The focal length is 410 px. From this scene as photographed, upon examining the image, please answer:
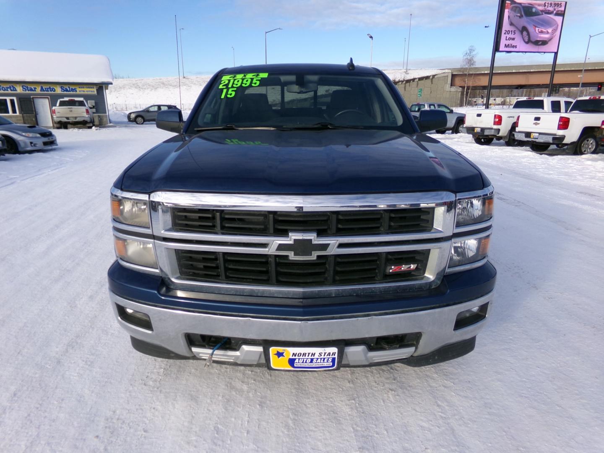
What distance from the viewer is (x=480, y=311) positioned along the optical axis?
2.16 meters

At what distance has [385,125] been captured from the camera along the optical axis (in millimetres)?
3191

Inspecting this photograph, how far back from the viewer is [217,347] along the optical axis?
1984mm

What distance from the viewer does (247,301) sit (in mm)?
1923

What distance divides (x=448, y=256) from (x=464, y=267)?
0.47 ft

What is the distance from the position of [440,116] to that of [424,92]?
56.4m

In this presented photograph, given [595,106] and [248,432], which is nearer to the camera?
[248,432]

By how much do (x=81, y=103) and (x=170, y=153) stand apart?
27100mm

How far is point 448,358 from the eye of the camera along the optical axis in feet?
7.16

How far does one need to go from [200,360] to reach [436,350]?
51.7 inches

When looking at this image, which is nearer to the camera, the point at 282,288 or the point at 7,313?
the point at 282,288

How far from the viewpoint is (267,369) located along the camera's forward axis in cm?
224

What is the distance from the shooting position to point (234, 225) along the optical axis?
6.15ft

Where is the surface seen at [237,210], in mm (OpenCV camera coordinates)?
(-287, -70, 1833)

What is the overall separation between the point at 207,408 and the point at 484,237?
5.59ft

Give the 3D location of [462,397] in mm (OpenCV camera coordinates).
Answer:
(889, 943, 2291)

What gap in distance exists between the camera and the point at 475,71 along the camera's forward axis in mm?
64875

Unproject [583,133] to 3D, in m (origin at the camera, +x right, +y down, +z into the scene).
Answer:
(8.33, -2.75, 12.27)

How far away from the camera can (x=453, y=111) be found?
2283cm

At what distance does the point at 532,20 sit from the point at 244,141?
931 inches

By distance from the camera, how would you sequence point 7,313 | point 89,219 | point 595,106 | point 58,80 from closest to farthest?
point 7,313, point 89,219, point 595,106, point 58,80

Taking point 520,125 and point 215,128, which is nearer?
point 215,128

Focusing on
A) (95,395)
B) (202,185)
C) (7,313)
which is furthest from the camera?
(7,313)
